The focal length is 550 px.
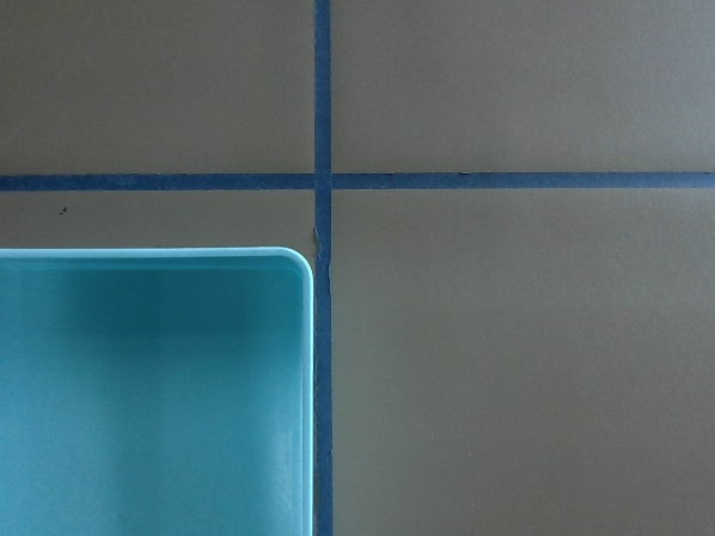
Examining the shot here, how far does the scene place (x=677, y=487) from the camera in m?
0.359

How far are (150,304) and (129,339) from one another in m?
0.025

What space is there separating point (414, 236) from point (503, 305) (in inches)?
2.88

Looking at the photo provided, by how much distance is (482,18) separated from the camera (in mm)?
352

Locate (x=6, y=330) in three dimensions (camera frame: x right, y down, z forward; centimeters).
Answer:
(-21.5, 3.8, 34.2)

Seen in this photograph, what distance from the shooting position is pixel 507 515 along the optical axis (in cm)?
35.6

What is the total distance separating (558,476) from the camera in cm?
35.7

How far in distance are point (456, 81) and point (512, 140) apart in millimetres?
52

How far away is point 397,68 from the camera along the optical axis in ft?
1.152

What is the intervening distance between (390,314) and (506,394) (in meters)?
0.091

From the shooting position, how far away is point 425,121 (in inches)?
13.86

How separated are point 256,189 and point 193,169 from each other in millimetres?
41

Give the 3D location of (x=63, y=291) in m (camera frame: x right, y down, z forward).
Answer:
(-0.181, 0.014, 0.343)

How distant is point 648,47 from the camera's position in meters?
0.355

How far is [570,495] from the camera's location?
357 mm

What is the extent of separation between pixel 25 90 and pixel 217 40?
0.123 metres

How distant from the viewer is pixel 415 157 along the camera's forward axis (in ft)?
1.155

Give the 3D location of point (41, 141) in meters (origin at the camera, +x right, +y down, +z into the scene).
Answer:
(-0.197, -0.079, 0.345)
